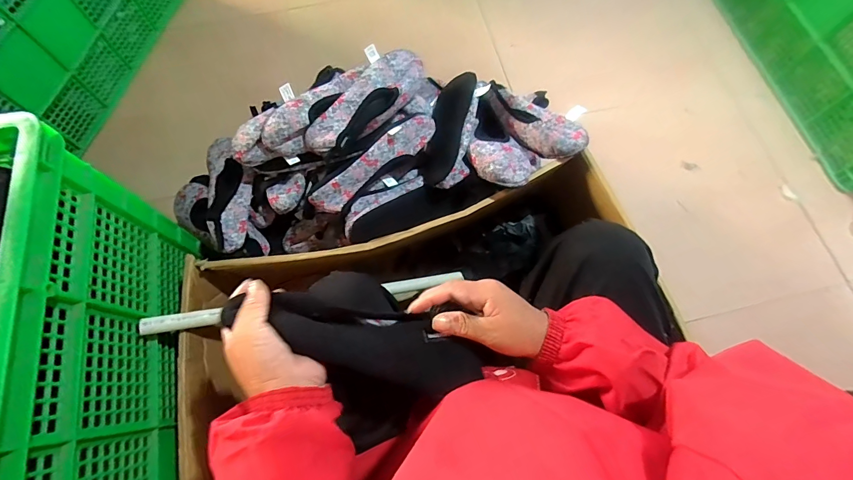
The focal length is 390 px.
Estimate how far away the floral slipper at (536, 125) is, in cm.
74.2
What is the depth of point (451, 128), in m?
0.711
